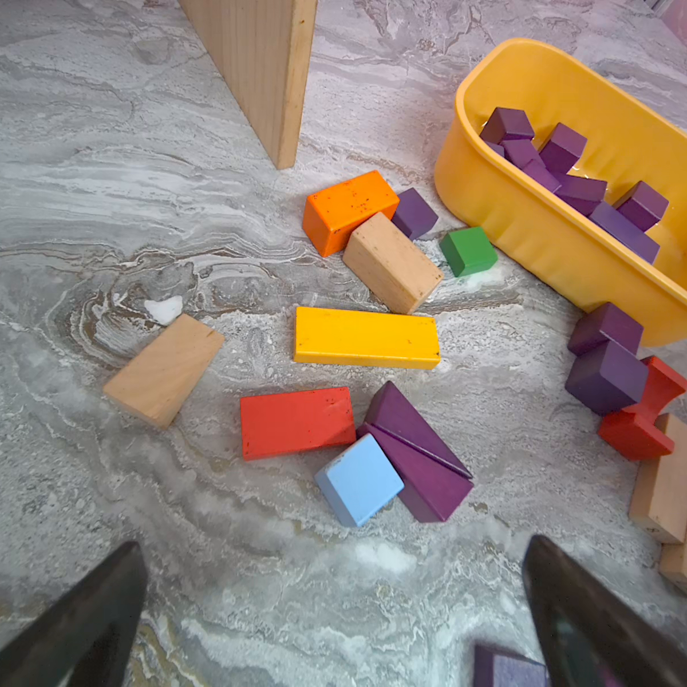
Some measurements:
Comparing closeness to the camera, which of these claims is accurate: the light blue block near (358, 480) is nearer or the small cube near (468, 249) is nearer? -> the light blue block is nearer
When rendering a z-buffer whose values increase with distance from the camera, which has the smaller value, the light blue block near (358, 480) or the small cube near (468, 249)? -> the light blue block
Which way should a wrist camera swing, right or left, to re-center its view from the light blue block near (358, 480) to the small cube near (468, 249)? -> right
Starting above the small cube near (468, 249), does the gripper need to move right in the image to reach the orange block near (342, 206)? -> no
